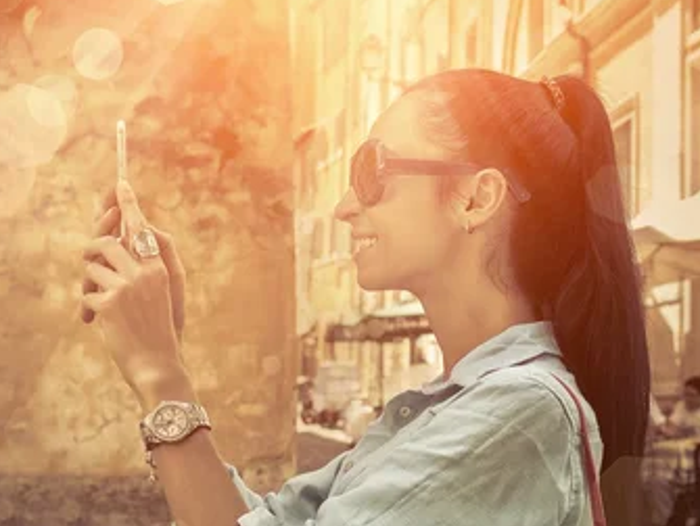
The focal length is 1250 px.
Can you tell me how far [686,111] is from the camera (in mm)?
16355

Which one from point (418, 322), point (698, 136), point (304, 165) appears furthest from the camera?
point (304, 165)

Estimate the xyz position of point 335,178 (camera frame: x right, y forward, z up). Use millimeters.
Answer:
(-524, 44757, 3026)

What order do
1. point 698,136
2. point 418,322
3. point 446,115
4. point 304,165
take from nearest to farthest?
1. point 446,115
2. point 698,136
3. point 418,322
4. point 304,165

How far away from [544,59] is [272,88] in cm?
1852

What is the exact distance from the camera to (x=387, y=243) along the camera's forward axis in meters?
1.65

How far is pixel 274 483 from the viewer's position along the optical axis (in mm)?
3889

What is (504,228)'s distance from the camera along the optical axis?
1642 mm

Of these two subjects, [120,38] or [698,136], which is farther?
[698,136]

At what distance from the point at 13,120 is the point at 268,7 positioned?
2.87ft

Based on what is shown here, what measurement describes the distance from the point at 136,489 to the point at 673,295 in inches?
538

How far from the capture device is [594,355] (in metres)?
1.61

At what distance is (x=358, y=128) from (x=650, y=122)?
23854 mm

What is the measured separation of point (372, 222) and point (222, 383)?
2.31 m

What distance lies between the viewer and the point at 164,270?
5.00 ft

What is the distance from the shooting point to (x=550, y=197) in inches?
64.6

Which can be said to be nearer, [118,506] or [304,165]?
[118,506]

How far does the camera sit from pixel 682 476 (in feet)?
32.8

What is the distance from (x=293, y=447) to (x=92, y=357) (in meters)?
0.69

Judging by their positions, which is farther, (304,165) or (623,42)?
(304,165)

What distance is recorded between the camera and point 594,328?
5.29 feet

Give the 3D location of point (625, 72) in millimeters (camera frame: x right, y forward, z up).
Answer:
(4107, 18660, 2847)

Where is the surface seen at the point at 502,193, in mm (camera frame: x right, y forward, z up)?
(197, 1617, 90)
